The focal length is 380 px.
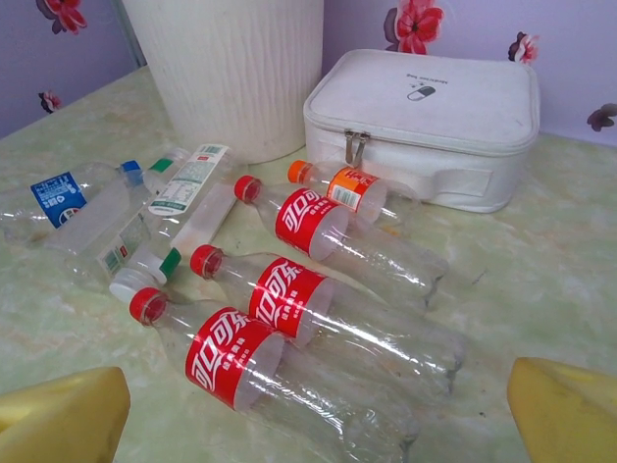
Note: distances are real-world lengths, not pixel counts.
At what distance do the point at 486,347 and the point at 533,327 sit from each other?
0.164 ft

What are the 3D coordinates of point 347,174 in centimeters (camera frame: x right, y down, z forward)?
(4.1, -6.0, 40.2)

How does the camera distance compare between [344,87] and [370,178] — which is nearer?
[370,178]

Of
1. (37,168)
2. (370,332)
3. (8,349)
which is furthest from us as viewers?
(37,168)

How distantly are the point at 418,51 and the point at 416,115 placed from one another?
0.23 m

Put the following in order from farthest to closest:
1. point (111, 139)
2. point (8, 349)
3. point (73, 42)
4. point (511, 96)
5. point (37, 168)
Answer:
point (73, 42), point (111, 139), point (37, 168), point (511, 96), point (8, 349)

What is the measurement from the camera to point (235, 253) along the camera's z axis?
1.347 feet

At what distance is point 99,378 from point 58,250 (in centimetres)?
31.0

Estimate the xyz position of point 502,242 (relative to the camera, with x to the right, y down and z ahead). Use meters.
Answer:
(0.205, 0.012, 0.400)

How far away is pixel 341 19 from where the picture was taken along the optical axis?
615mm

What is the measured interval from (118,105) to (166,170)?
0.33 m

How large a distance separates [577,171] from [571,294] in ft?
0.69

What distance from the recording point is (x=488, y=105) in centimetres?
42.5

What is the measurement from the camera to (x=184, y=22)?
0.39 meters

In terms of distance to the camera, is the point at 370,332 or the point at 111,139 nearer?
the point at 370,332

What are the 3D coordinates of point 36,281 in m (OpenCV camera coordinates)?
(-0.285, 0.052, 0.397)

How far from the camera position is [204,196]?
39.7 cm

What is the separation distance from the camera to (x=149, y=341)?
33.9 cm

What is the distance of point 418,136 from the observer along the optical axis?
391 millimetres

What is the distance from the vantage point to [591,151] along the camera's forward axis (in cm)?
50.8

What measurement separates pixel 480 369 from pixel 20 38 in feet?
2.83

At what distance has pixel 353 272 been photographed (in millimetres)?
350

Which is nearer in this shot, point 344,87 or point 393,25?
point 344,87
